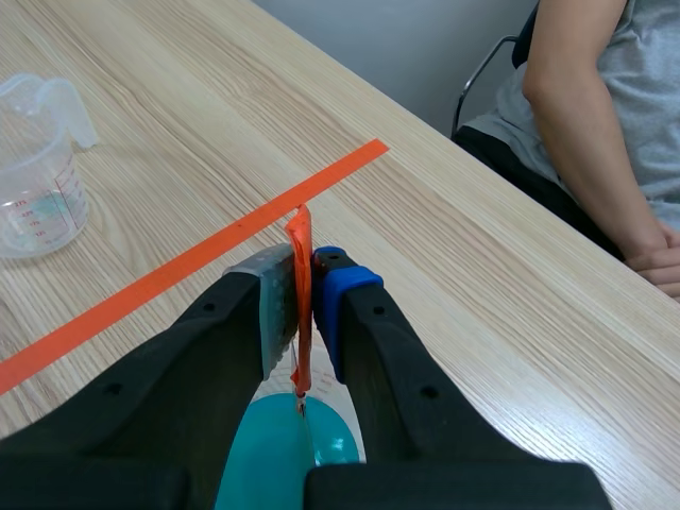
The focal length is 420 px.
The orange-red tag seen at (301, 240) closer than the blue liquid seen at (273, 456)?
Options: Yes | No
Yes
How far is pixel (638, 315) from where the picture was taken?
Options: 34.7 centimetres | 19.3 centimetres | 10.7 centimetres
34.7 centimetres
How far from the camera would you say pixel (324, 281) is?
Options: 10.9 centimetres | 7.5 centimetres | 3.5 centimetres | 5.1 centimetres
10.9 centimetres
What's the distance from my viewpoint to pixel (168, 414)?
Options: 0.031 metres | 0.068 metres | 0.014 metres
0.068 metres
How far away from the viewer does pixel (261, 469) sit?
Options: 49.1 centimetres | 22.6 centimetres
22.6 centimetres
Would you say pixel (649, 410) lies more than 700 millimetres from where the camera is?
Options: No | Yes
No
